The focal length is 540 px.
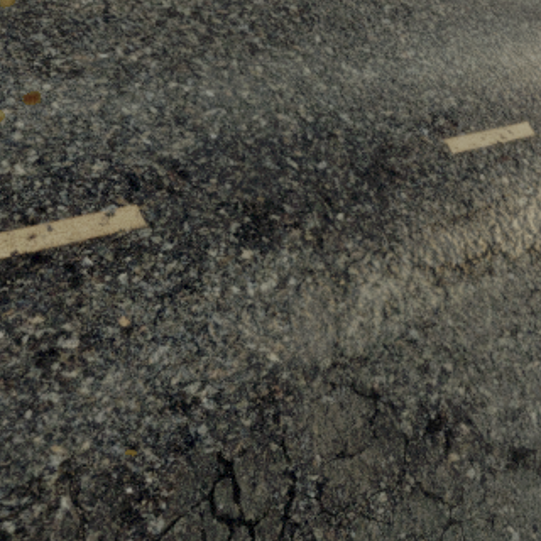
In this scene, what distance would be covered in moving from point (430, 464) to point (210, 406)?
5.75 ft

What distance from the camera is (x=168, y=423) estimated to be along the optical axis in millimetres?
3309

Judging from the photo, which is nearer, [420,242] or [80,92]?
[80,92]

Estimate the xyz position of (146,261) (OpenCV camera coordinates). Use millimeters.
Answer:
(-875, -68, 3659)

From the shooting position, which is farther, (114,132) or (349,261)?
(349,261)

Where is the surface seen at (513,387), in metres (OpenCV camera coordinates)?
(1.99, 0.97, 4.84)

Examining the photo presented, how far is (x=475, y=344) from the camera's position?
482 cm

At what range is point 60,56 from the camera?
4.03m

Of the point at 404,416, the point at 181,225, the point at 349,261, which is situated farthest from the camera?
the point at 349,261

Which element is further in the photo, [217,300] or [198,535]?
[217,300]

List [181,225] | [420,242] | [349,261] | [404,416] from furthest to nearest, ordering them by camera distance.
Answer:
[420,242]
[349,261]
[404,416]
[181,225]

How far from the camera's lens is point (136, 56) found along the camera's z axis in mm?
4378

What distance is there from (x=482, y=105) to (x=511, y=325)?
105 inches

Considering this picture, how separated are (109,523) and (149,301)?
1.34 metres

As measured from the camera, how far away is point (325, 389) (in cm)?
394

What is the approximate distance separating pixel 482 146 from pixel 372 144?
4.94ft

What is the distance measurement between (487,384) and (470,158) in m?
2.41

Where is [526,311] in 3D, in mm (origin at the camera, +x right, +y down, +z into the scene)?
(2298, 368, 5287)

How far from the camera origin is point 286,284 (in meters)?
4.13

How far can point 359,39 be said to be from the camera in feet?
19.3

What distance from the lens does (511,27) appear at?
753 cm

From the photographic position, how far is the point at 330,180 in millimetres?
4788

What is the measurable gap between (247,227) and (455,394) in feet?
6.93
